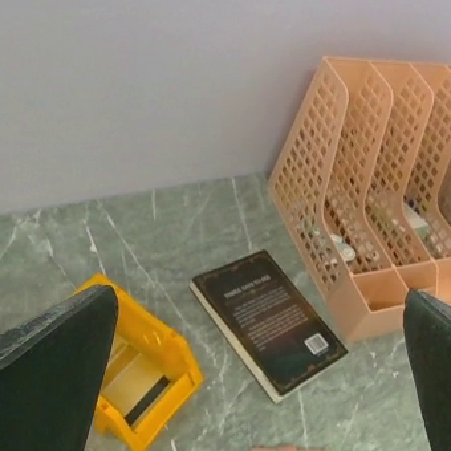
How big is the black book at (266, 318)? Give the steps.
Physical size ≈ 20.5 cm
Edge pixels: (226, 264), (311, 377)
Size in the image = √((311 - 226)² + (377 - 264)²) = 141 px
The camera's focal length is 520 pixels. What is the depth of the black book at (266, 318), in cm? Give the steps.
Distance = focal length × physical size / size in the image = 520 × 20.5 / 141 = 75.6 cm
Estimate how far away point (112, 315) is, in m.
0.15
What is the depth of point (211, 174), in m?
0.90
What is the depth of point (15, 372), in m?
0.09
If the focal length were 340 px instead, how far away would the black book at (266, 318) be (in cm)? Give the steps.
Distance = focal length × physical size / size in the image = 340 × 20.5 / 141 = 49.4 cm
